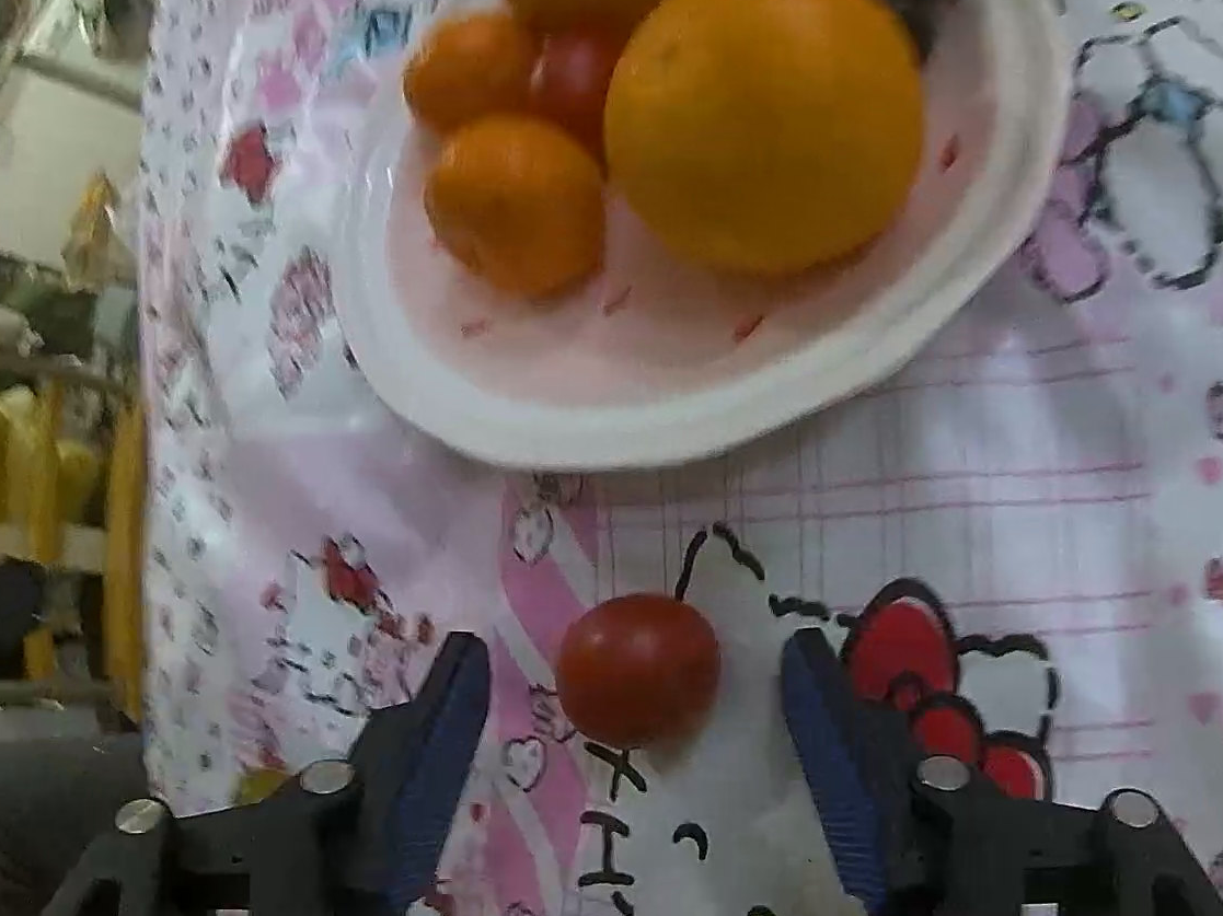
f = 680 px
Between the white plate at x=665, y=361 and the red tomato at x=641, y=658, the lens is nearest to the red tomato.
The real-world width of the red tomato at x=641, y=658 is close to 3cm.
